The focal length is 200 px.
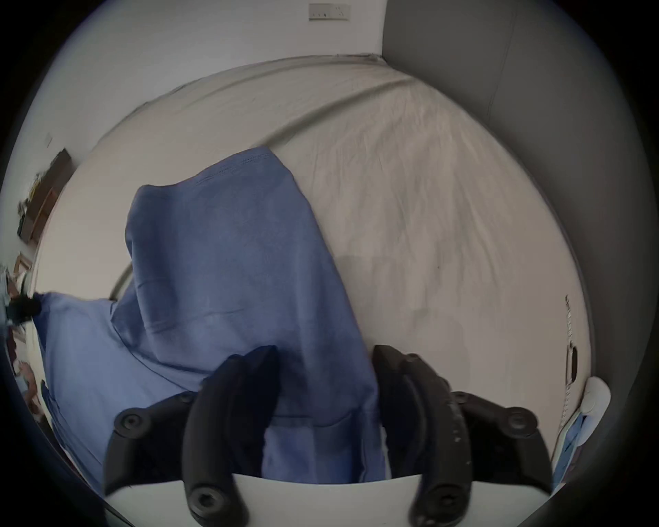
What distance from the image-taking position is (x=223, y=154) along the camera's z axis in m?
0.180

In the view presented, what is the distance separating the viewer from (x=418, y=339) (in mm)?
108

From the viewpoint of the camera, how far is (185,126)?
23.2cm

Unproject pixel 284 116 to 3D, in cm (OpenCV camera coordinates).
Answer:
(-6.3, -20.3, 21.5)

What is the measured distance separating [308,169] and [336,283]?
112 millimetres

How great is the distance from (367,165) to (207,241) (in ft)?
0.516

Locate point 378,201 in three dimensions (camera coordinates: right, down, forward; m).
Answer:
(0.040, -0.051, 0.150)

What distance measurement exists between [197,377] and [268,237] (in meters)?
0.112

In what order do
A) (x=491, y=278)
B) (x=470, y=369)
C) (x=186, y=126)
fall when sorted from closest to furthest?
1. (x=470, y=369)
2. (x=491, y=278)
3. (x=186, y=126)

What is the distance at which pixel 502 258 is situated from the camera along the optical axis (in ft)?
0.431

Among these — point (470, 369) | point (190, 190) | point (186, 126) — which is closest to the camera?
point (470, 369)

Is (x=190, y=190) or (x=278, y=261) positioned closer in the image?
(x=278, y=261)

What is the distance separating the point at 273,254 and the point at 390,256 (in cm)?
8.1

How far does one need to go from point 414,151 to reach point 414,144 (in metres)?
0.018

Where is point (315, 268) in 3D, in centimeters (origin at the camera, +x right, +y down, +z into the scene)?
(-0.9, 0.3, 12.3)

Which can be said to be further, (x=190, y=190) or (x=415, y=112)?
(x=415, y=112)

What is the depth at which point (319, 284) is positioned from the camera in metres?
0.119

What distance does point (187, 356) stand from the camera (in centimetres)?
10.2

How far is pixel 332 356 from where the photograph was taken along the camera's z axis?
103 millimetres

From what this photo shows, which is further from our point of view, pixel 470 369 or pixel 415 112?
pixel 415 112

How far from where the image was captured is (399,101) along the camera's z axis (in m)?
0.257

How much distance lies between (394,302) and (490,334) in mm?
84

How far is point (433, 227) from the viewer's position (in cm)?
14.1
